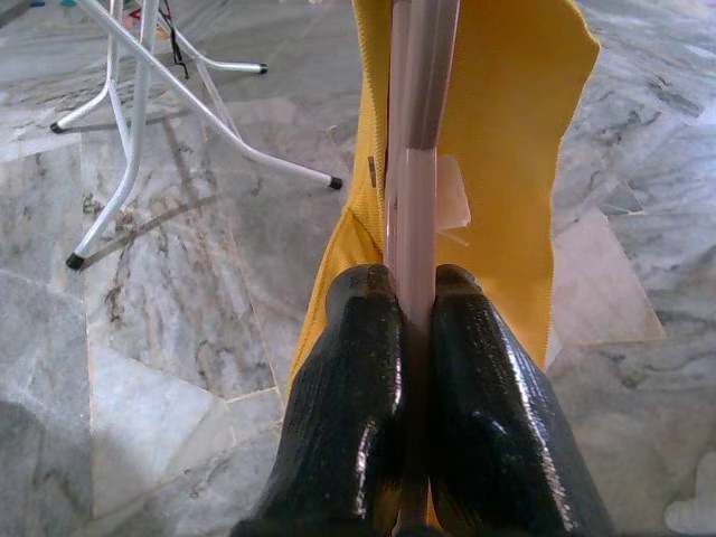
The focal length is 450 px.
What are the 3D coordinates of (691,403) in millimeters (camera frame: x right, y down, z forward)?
(582, 243, 784)

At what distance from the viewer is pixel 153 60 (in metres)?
0.744

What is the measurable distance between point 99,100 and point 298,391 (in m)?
1.260

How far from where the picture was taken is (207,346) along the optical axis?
82.3cm

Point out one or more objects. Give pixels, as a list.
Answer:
- pale pink hanger [416, 156]

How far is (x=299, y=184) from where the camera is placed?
3.448 feet

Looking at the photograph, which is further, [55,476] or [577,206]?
[577,206]

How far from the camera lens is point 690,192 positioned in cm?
106.1

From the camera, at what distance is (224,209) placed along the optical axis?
1.007 m

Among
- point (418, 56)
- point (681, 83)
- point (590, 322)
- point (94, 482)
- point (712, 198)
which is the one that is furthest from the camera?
point (681, 83)

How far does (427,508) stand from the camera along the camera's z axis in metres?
0.068

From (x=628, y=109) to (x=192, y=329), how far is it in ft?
4.096

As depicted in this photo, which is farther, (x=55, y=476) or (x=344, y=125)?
(x=344, y=125)

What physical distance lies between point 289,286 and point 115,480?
0.425 meters

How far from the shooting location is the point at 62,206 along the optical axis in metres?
1.012

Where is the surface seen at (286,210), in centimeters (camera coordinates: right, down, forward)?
(-15.6, -11.7, 100.4)

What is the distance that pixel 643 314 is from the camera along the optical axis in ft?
2.869

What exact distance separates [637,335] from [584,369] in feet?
0.459
